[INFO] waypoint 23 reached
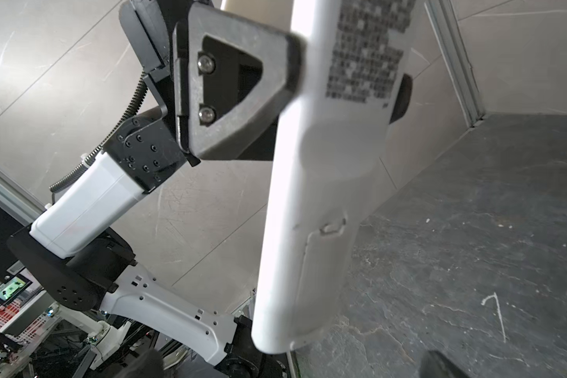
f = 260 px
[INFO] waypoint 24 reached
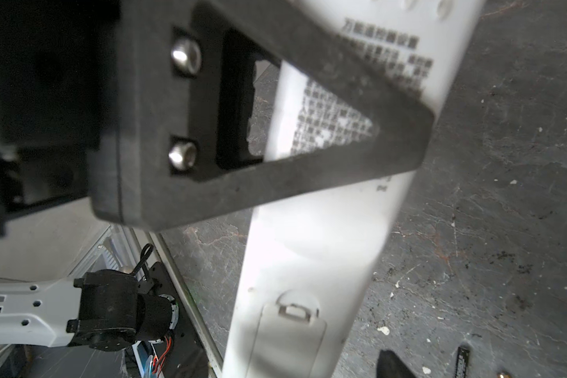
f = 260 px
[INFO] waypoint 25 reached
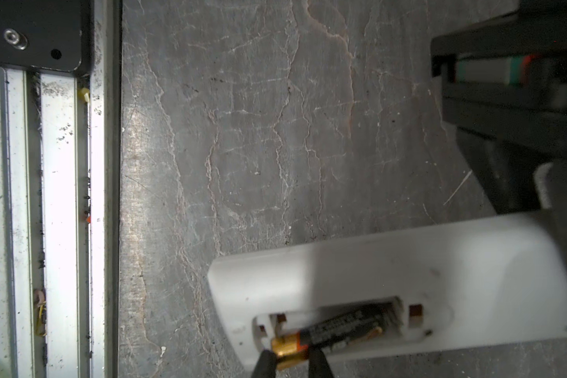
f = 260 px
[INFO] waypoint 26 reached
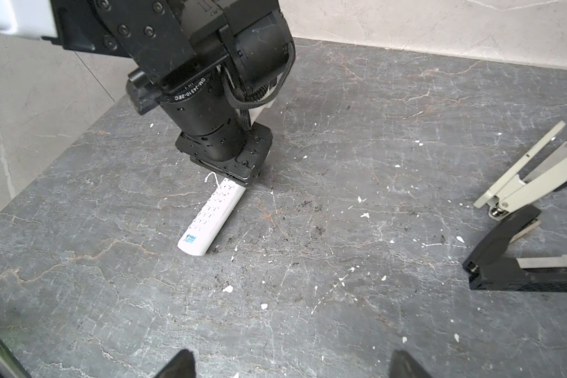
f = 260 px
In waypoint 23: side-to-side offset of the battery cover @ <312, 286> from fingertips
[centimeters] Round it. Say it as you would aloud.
Right: one centimetre.
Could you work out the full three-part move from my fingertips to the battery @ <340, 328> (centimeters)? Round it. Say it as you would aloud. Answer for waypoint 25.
Right: two centimetres, up: one centimetre, forward: one centimetre.
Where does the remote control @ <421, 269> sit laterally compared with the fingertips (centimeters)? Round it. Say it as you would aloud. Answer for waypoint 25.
Right: four centimetres.
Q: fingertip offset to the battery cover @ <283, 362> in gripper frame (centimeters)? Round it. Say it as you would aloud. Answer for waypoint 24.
Left: zero centimetres, down: one centimetre, forward: one centimetre.
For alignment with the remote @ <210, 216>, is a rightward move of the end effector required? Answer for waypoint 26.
No.
